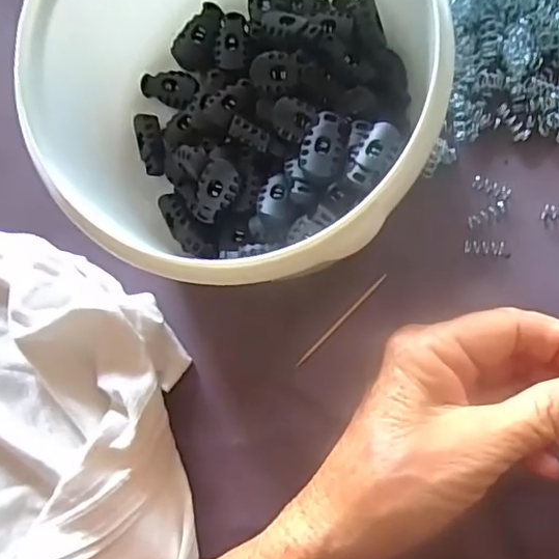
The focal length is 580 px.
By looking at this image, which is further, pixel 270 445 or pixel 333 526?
pixel 270 445

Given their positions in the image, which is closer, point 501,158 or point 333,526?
point 333,526

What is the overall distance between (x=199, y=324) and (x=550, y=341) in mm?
165

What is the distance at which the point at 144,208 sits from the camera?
288 mm

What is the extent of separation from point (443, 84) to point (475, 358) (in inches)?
3.95

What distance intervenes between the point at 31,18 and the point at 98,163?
0.056 metres

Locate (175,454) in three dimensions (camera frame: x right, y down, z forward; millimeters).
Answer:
(-49, 85, 277)

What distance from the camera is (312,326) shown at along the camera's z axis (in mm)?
280

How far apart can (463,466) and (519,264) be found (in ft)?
0.396

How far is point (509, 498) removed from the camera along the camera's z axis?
0.779ft

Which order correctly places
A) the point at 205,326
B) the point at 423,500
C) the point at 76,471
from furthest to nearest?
the point at 205,326, the point at 76,471, the point at 423,500

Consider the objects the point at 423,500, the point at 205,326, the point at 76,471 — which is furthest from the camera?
the point at 205,326

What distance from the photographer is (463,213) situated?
0.895 feet

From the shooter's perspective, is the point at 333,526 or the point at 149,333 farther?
the point at 149,333

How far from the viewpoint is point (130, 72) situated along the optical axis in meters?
0.299

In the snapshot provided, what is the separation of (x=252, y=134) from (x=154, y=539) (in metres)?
0.188

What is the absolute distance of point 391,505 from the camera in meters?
0.182

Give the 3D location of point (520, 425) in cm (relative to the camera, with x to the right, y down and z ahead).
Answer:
(8.3, 5.1, 18.5)

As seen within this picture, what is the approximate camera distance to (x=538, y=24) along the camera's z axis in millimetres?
269

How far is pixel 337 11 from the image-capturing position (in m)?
0.281

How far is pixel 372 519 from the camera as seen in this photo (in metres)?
0.184

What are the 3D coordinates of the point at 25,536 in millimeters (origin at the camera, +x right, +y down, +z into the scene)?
(-113, 116, 262)

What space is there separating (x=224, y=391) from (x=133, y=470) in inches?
2.16
